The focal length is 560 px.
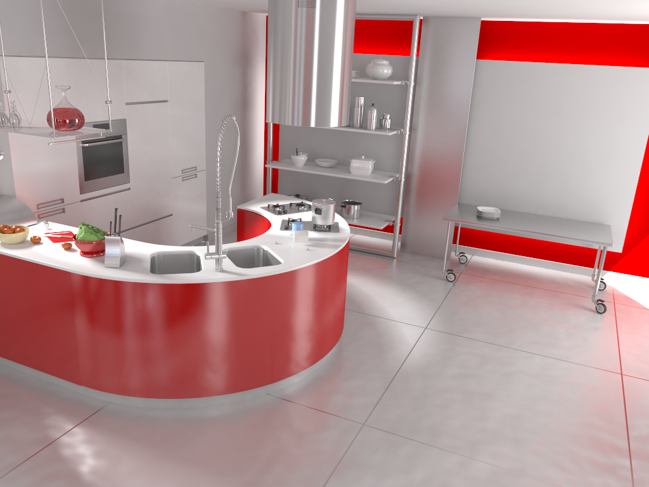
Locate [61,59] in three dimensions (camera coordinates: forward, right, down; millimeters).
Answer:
(4401, -2057, -1437)

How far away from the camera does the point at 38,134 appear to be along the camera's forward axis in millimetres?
3231

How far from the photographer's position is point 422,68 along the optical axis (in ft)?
19.7

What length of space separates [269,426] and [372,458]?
0.66m

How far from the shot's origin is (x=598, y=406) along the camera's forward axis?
3.79 m

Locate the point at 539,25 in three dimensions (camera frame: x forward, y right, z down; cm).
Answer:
(577, 221, -224)

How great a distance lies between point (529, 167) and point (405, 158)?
4.22 ft

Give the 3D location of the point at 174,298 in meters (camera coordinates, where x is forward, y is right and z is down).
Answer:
(3.25, -0.87, 0.32)

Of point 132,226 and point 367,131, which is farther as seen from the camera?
point 367,131

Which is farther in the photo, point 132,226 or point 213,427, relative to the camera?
point 132,226

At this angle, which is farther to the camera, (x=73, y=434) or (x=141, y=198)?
(x=141, y=198)

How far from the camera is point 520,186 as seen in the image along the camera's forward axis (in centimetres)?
598

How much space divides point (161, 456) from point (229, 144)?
14.2ft

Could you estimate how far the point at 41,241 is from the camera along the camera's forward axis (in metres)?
3.73

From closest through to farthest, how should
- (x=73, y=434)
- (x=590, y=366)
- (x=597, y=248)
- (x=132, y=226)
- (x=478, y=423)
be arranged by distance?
(x=73, y=434)
(x=478, y=423)
(x=590, y=366)
(x=132, y=226)
(x=597, y=248)

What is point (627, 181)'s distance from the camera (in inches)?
218

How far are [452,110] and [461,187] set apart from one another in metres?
0.84

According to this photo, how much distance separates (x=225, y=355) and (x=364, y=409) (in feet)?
3.15

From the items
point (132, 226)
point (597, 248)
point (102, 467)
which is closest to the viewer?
point (102, 467)

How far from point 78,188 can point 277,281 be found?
233 cm

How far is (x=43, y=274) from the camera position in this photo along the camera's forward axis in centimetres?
341

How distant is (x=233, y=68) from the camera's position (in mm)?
6533

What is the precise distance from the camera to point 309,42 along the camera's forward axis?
12.8 ft
